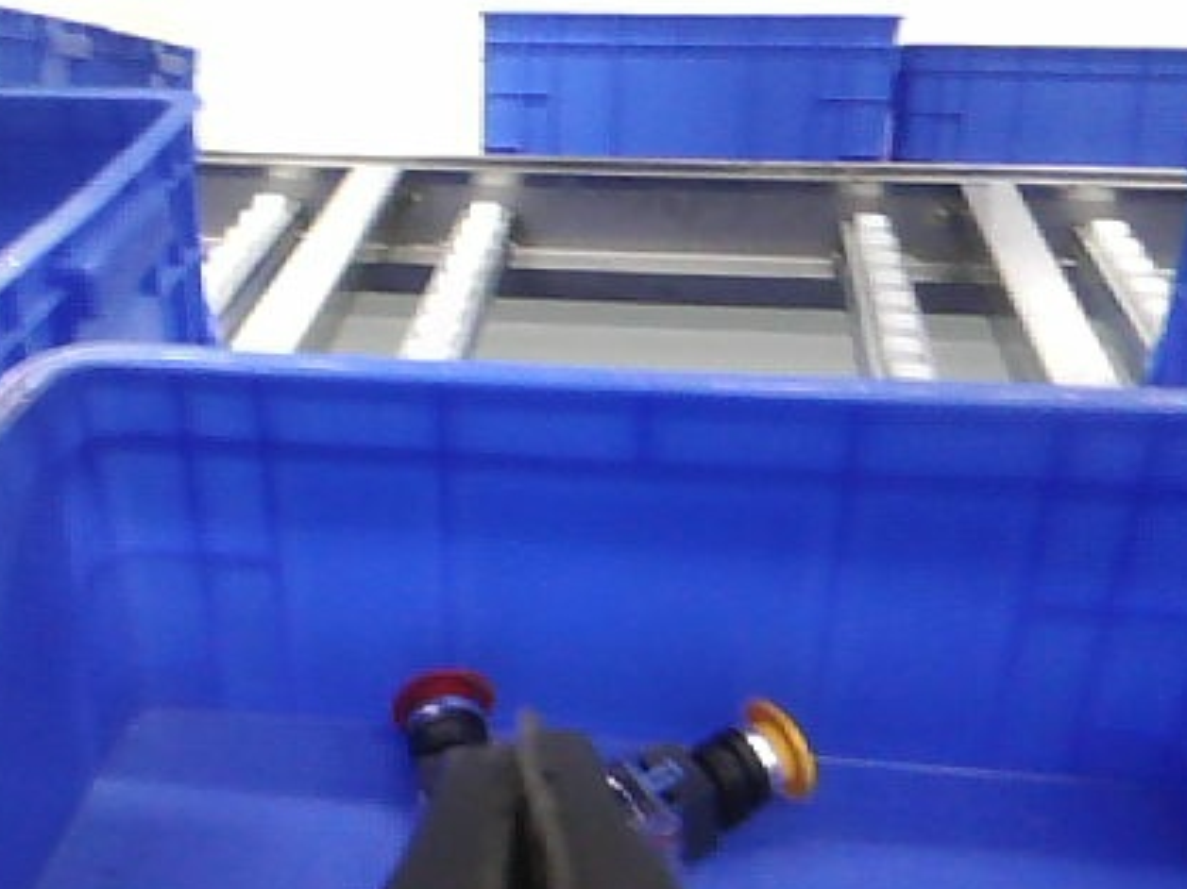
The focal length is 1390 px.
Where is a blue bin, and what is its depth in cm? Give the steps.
Pixel: (732, 86)
Endpoints: (485, 85), (890, 89)
Span in the image = √((890 - 485)² + (89 - 85)²) = 405 px
True span ≈ 41.8 cm
Distance from the camera = focal length · true span / span in the image = 1390 · 41.8 / 405 = 143.5 cm
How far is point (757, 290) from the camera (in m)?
1.107
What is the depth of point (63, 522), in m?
0.490
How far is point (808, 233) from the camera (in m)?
1.118
